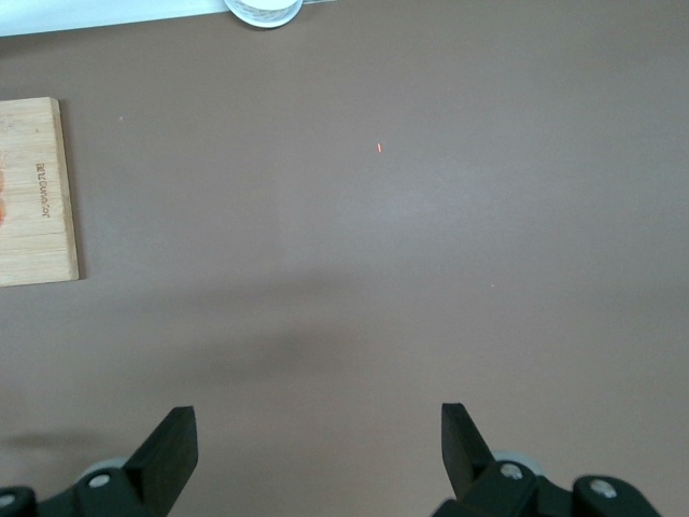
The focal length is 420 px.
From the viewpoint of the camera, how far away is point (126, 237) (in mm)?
551

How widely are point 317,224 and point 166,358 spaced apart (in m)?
0.270

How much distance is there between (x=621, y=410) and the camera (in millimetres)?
541

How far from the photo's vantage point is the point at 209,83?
0.540m

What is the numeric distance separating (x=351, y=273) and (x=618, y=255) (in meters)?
0.346

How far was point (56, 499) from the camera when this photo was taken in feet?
0.347

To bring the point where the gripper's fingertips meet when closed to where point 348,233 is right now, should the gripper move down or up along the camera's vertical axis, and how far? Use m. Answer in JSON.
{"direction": "up", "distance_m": 0.095}

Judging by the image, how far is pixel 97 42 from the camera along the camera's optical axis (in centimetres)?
54.3

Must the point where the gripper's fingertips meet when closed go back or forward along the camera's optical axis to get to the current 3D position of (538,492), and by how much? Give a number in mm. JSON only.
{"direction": "back", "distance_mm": 65}

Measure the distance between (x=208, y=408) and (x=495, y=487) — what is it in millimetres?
530

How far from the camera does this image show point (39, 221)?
0.534 meters

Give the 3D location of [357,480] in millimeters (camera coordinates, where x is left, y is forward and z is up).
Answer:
(-14, 555, -296)

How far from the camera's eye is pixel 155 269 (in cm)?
55.2

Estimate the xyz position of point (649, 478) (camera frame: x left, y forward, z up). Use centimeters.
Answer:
(-39.8, 54.4, -28.7)

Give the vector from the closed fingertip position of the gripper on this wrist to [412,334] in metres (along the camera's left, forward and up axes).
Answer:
(-0.097, 0.382, -0.037)

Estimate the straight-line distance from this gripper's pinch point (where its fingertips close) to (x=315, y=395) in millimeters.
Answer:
408

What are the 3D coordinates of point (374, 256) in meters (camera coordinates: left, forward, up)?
(-0.035, 0.543, 0.004)

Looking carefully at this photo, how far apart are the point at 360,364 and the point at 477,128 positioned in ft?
1.120

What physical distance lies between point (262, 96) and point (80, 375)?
447 millimetres

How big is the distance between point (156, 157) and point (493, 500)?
567 mm

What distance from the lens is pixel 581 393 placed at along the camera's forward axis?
1.778 feet

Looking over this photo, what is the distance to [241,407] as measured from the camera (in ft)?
1.825
